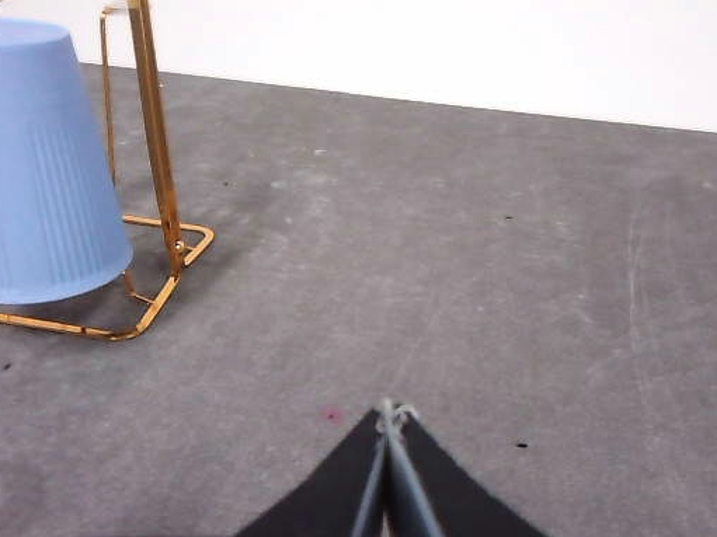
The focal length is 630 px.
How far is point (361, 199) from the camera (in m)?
0.497
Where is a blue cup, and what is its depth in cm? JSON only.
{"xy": [25, 201], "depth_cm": 26.3}
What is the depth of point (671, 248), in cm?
46.9
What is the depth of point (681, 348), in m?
0.365
